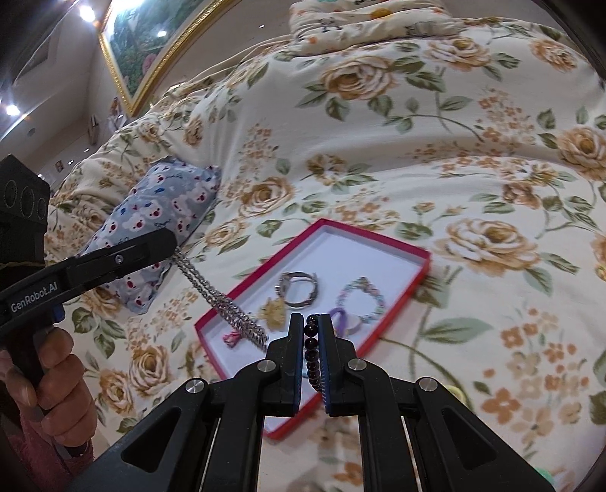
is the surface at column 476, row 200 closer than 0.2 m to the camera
No.
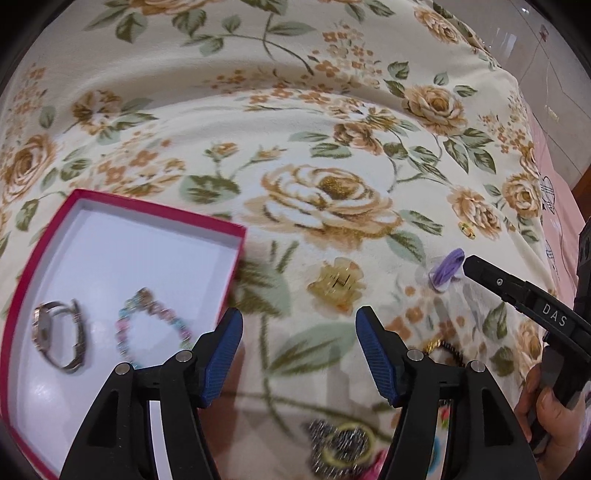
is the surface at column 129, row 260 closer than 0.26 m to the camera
Yes.
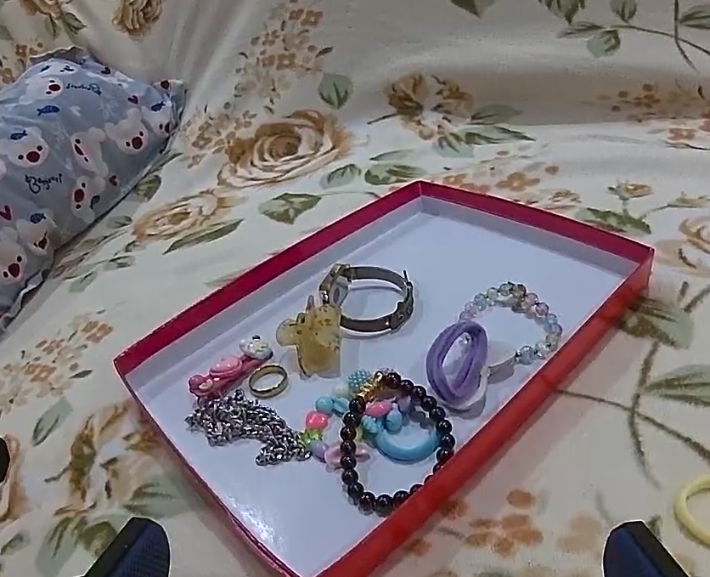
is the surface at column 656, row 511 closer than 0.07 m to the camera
No.
